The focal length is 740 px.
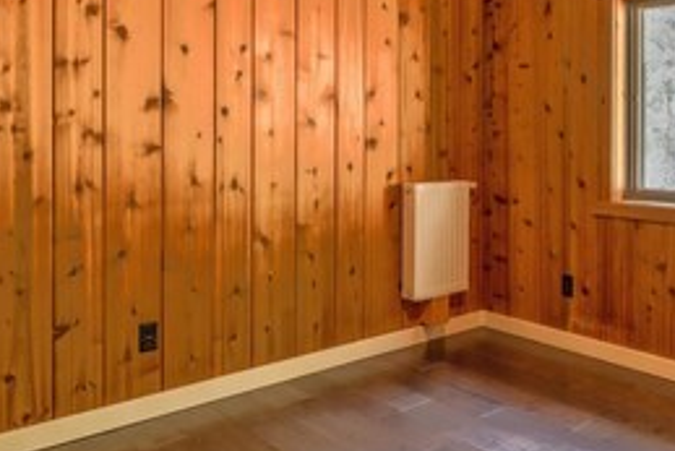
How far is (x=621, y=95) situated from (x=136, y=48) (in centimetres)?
221

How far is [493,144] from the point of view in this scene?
162 inches

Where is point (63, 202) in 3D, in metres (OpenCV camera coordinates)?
(-0.99, -0.11, 3.04)

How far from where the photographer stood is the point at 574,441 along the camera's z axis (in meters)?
2.78

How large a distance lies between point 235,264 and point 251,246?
0.35 feet

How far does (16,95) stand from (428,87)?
200 centimetres

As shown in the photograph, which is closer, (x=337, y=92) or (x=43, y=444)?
(x=43, y=444)

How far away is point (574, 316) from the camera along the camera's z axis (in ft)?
12.4

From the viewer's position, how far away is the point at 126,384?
3.26 meters

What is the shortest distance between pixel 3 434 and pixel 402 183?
2020mm

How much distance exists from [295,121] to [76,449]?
158 cm

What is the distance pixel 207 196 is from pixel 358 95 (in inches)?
36.4

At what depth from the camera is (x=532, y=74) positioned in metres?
3.82

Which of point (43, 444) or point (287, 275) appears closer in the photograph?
point (43, 444)

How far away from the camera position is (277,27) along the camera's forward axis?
11.3ft

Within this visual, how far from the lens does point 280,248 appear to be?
3.60m

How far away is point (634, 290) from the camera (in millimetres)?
3443

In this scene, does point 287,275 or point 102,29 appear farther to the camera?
point 287,275

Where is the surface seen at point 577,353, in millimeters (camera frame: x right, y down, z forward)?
(1244, 649, 3748)

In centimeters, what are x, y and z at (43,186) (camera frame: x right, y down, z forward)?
(-105, -17, 299)

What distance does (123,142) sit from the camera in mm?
3129
